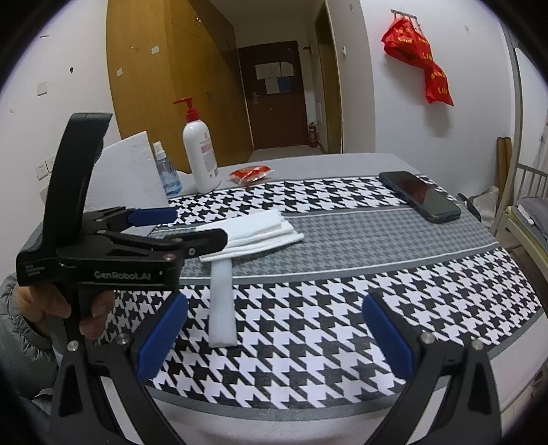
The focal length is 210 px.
[request] If I drew a straight line from point (367, 131) to point (247, 88), how long would it be? (in cm)
[reply] 284.5 centimeters
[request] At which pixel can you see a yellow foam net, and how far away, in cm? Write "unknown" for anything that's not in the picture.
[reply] unknown
[request] Estimate the distance from the camera to point (272, 147). (in cm)
[reply] 372.2 centimeters
[request] depth from camera for the cloth at (253, 232)
(in cm)
Write "unknown" for anything that's not in the picture.
[reply] 24.1 centimeters
